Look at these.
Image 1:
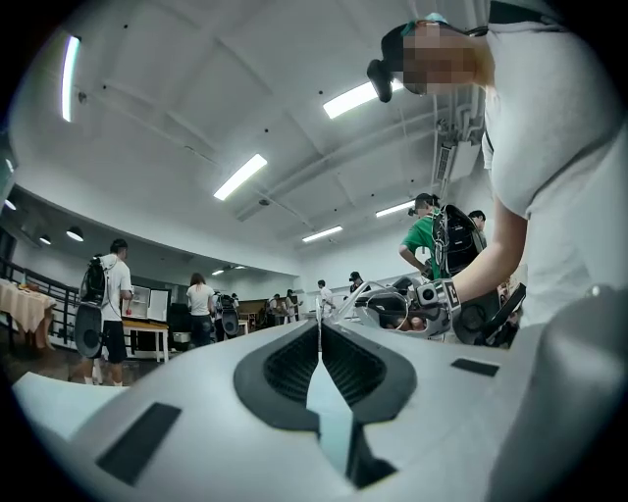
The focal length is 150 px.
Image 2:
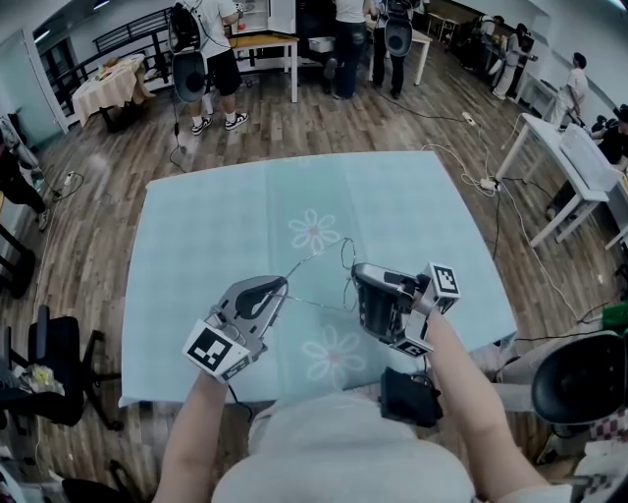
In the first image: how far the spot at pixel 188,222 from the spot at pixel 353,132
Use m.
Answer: They're about 3.77 meters apart.
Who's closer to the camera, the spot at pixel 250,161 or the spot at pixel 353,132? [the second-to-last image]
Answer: That would be the spot at pixel 250,161.
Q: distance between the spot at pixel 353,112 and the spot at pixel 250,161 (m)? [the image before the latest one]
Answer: The distance is about 1.82 meters.
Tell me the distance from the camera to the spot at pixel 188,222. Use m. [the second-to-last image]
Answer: Looks like 2.59 meters.
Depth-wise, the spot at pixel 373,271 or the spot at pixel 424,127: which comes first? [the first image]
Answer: The spot at pixel 424,127, I think.
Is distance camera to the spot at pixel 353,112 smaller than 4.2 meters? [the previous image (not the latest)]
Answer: yes
